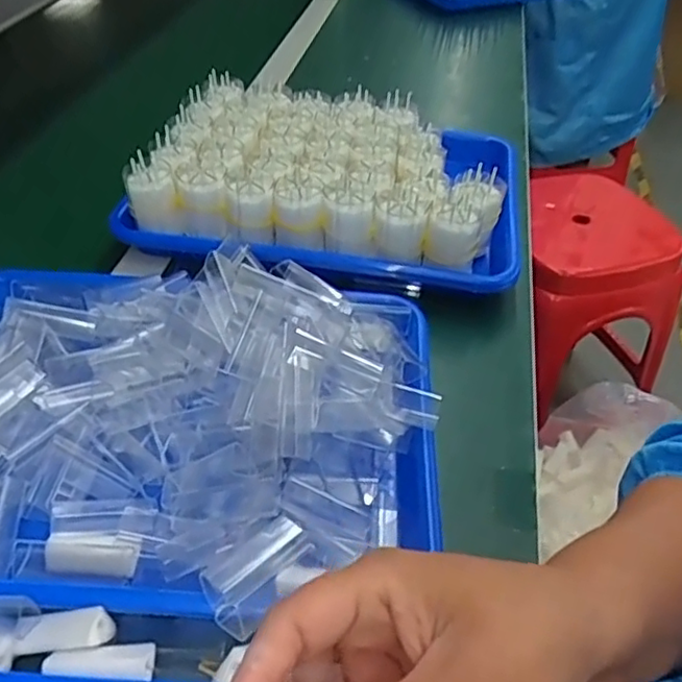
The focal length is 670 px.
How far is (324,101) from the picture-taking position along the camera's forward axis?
2.057 ft

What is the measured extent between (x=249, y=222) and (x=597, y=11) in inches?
55.13

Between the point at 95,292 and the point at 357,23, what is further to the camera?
the point at 357,23

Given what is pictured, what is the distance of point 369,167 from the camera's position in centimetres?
54.1

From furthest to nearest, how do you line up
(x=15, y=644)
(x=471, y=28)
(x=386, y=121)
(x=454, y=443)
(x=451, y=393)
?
(x=471, y=28)
(x=386, y=121)
(x=451, y=393)
(x=454, y=443)
(x=15, y=644)

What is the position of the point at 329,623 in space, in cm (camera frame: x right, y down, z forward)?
(-0.4, 8.8, 21.1)

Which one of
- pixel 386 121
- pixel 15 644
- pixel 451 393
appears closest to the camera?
pixel 15 644

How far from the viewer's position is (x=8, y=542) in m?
0.356

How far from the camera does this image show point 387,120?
60.3 cm

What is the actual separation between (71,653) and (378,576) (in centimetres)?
16.5

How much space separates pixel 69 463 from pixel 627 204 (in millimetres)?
1009

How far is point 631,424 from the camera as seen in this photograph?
90.8cm

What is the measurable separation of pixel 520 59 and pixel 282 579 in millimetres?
778

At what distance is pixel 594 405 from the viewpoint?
908 millimetres

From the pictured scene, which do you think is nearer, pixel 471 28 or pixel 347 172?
pixel 347 172

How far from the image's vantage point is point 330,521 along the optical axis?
365 millimetres

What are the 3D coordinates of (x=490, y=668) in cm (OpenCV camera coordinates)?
(4.4, 9.7, 19.9)

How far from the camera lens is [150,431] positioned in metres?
0.399

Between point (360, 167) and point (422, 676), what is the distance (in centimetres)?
41.8

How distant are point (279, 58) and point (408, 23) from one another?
199mm

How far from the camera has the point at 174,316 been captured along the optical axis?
438 mm

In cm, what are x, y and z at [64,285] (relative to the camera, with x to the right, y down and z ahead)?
(-19.7, -4.0, 47.9)

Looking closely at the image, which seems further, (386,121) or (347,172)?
(386,121)
